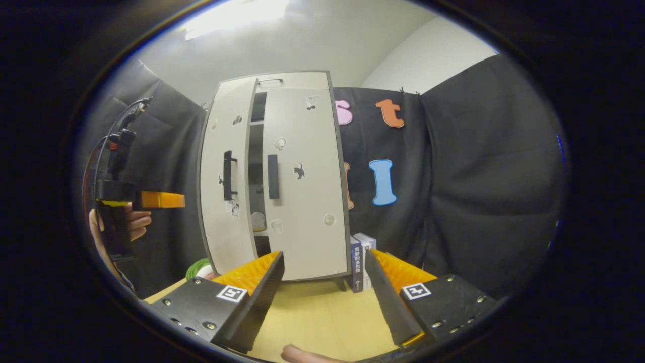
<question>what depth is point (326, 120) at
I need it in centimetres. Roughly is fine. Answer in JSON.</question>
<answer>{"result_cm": 48}</answer>
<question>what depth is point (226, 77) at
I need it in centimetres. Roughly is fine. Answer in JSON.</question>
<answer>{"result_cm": 124}</answer>
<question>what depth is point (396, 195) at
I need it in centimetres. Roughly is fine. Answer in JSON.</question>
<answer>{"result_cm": 88}</answer>
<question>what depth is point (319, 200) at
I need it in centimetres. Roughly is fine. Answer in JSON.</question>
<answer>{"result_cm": 45}</answer>
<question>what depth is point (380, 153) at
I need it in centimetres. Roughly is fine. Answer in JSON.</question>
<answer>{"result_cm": 89}</answer>
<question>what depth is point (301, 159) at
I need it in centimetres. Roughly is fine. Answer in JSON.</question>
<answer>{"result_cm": 46}</answer>
